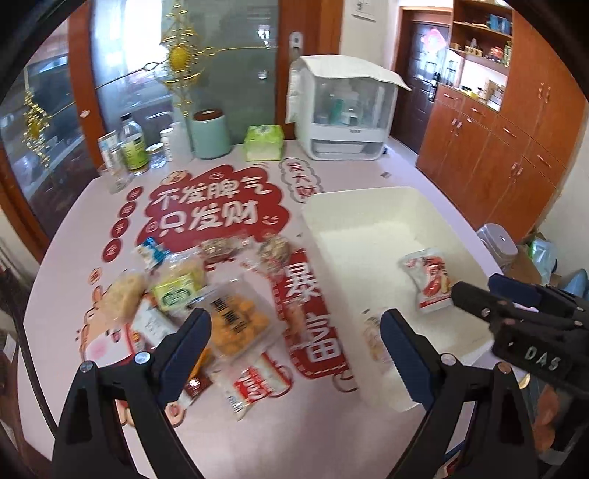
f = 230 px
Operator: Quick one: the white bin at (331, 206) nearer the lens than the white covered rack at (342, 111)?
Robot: Yes.
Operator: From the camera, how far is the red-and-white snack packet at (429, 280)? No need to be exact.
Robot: 287 mm.
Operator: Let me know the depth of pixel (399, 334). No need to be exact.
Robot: 87 mm.
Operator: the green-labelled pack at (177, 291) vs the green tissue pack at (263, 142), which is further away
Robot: The green tissue pack.
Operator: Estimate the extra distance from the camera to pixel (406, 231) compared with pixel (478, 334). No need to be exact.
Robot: 164 mm.
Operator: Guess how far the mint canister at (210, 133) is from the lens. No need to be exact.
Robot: 523 mm.
